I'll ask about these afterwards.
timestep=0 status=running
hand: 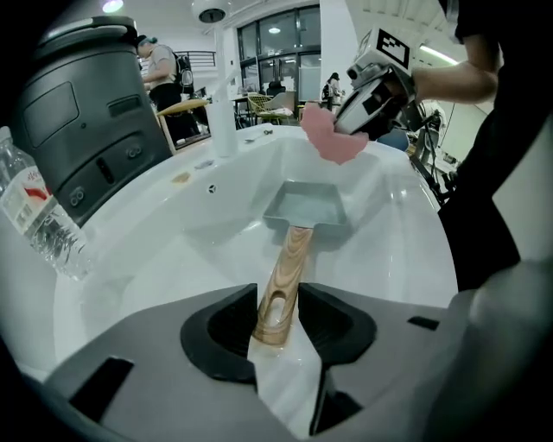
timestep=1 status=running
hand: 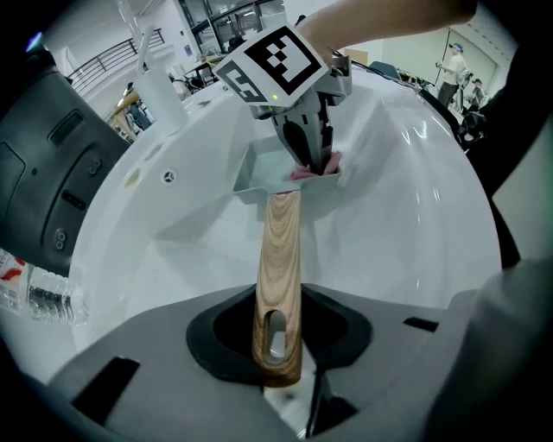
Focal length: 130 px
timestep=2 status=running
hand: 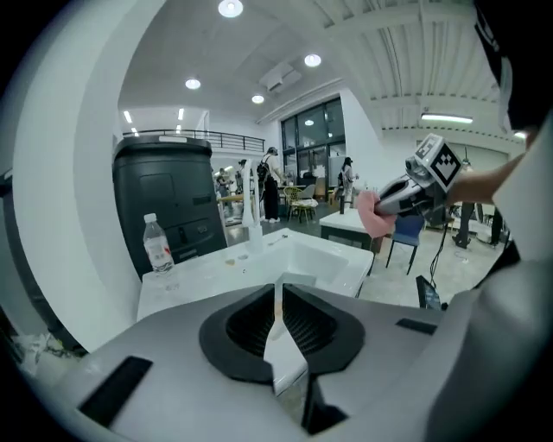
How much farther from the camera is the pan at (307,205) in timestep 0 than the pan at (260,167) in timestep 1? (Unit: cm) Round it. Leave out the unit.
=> 7
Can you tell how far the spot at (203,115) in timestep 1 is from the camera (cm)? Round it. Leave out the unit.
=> 18
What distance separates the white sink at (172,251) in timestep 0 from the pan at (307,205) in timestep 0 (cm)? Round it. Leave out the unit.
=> 32
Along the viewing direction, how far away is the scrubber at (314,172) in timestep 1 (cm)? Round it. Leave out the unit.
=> 19
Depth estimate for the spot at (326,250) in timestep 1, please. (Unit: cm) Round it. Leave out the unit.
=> 18
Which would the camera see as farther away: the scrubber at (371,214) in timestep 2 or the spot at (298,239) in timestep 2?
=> spot at (298,239) in timestep 2
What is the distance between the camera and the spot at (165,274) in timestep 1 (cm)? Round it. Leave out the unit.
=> 12
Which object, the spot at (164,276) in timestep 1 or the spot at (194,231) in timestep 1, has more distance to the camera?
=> spot at (194,231) in timestep 1
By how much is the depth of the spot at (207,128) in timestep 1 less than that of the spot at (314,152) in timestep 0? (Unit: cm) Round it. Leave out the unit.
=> 15
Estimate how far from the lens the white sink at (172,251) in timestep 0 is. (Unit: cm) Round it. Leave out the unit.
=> 17
